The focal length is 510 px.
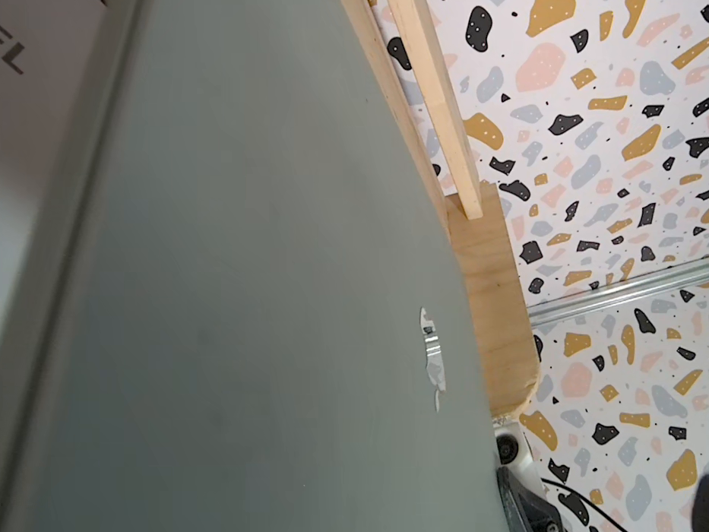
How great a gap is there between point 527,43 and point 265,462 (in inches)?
19.97

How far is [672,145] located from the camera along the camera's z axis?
60.3 centimetres

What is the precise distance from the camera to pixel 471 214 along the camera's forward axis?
445 mm

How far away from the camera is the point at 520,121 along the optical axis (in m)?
0.576

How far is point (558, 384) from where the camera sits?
0.871 m

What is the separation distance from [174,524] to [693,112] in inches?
27.31

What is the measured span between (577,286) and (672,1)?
0.514 m

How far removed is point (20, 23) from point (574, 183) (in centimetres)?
59.7

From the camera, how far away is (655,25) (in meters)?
0.467

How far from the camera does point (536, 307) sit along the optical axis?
907mm

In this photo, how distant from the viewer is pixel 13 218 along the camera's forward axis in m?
0.248

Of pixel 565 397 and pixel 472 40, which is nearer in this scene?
pixel 472 40

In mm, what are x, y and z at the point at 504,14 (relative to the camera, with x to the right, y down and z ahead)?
(148, -234, 469)

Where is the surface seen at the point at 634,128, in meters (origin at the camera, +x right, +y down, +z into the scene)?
(0.358, -0.163, 0.582)

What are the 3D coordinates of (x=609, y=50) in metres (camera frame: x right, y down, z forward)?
(0.277, -0.219, 0.493)

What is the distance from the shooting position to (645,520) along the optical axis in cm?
74.1

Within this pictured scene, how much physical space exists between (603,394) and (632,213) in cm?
30.8

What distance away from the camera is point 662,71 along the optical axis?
0.511 meters

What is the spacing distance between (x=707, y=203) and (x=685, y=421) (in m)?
0.338
